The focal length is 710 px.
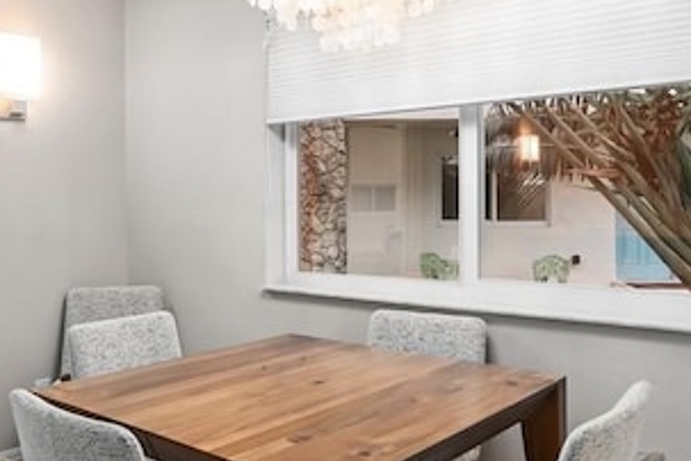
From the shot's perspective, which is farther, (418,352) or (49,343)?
(49,343)

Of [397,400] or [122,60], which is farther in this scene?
[122,60]

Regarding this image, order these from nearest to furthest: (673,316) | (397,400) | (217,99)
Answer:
(397,400)
(673,316)
(217,99)

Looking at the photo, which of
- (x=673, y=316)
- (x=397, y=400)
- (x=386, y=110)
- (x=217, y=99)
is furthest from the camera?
(x=217, y=99)

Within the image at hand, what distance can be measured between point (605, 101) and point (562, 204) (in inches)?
14.2

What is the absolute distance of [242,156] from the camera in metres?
3.13

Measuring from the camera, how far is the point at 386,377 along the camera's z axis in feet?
6.75

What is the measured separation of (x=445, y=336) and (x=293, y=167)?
110 centimetres

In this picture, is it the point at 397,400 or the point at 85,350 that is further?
the point at 85,350

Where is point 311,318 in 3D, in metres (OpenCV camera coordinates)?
(-0.15, 0.36, 2.93)

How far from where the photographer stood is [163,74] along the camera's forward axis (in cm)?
342

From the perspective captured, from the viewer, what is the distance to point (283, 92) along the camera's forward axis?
9.74ft

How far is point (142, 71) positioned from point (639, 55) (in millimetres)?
2360

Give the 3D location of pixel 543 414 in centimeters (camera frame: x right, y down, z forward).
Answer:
(55, 51, 202)

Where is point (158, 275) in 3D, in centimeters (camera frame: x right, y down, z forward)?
(-94, 22, 347)

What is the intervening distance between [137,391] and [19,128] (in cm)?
176

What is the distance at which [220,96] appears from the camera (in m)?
3.20

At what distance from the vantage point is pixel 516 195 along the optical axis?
2546 mm

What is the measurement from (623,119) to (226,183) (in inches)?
66.1

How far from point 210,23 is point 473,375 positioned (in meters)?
2.04

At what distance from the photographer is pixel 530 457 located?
6.74 ft

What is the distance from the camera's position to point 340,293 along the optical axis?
291cm

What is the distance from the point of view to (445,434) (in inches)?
62.2
